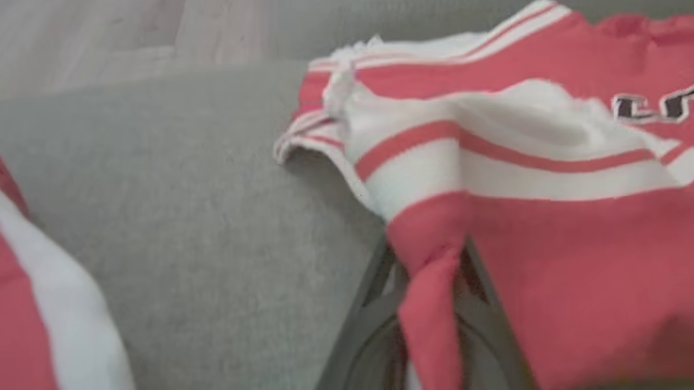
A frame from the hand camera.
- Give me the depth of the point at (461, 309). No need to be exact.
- The point at (461, 309) sits about 7 centimeters away.
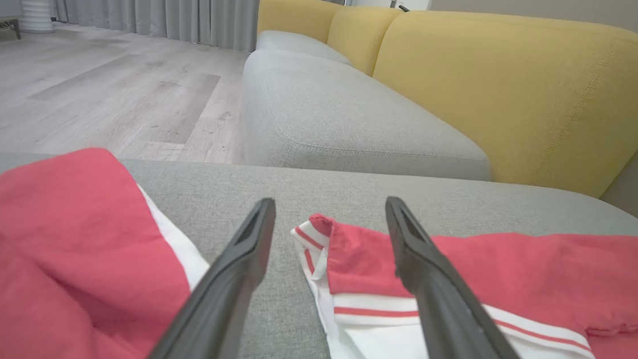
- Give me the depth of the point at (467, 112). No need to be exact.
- The point at (467, 112) sits about 83 centimeters away.
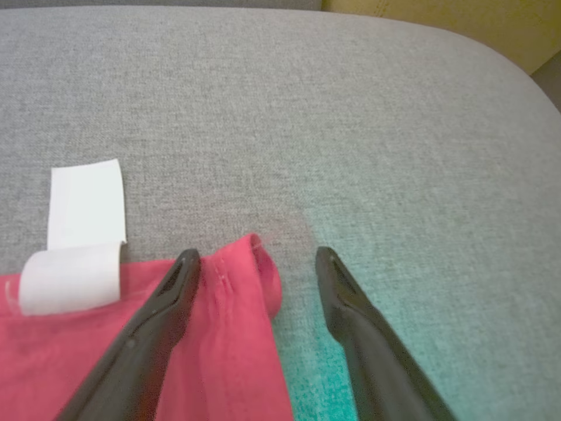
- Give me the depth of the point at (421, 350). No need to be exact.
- The point at (421, 350) sits about 11 centimeters away.
